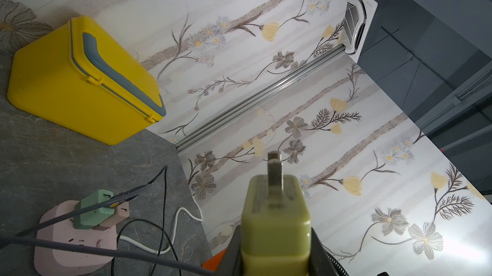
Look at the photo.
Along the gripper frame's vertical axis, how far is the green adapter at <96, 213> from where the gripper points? down by 15.4 centimetres
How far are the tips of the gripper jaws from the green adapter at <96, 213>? about 34.3 centimetres
